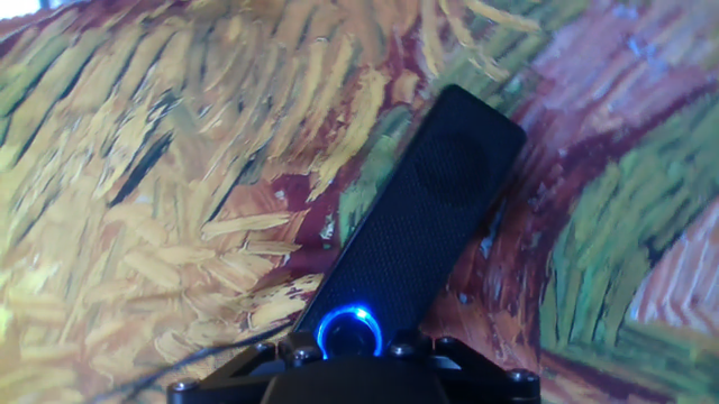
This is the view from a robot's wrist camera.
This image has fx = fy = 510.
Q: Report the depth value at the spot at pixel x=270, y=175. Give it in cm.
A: 33.4
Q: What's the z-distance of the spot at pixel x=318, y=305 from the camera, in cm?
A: 27.1
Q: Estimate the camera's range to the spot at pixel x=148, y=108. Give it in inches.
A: 13.2
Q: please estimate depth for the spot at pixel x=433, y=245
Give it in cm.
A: 28.1
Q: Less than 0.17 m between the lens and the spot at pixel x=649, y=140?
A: No
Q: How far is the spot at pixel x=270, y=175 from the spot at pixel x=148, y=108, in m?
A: 0.091
